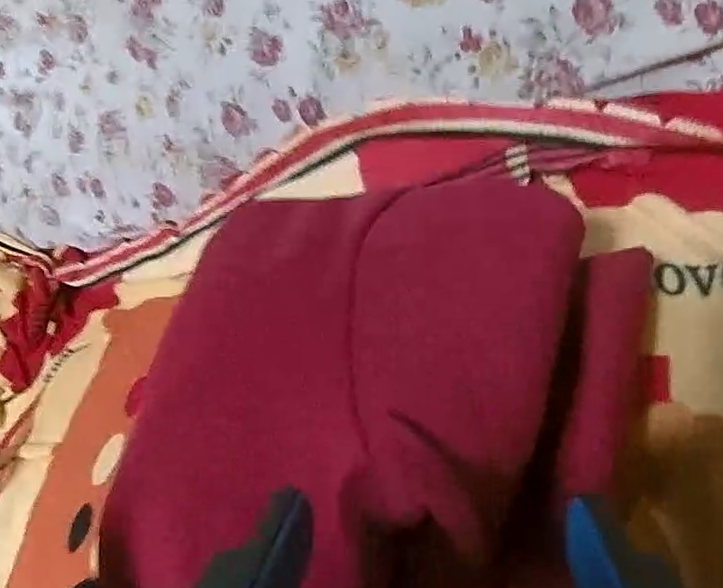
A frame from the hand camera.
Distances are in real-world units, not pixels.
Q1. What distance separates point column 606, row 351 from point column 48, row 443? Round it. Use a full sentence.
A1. The actual distance between point column 606, row 351 and point column 48, row 443 is close to 41 cm.

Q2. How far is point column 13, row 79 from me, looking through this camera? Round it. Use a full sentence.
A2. Point column 13, row 79 sits 51 cm from the camera.

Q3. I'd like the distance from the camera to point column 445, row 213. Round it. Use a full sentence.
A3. Point column 445, row 213 appears at a camera distance of 22 cm.

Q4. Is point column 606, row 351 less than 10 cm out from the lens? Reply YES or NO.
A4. NO.

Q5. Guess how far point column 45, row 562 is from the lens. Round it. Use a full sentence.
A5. Looking through the camera, point column 45, row 562 is about 29 cm away.

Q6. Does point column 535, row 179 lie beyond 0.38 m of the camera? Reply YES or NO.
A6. NO.

